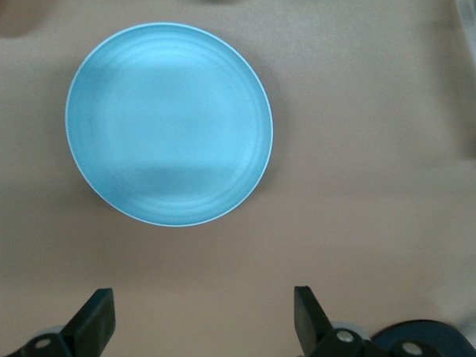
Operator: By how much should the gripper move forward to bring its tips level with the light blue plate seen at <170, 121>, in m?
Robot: about 0.161 metres
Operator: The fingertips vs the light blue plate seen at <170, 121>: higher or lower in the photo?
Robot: lower
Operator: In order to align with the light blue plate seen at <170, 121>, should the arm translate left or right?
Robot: left
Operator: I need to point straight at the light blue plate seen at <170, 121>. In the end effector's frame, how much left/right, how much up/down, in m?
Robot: 0.044 metres to the left, 0.102 metres up
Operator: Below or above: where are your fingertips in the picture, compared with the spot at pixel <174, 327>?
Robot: above
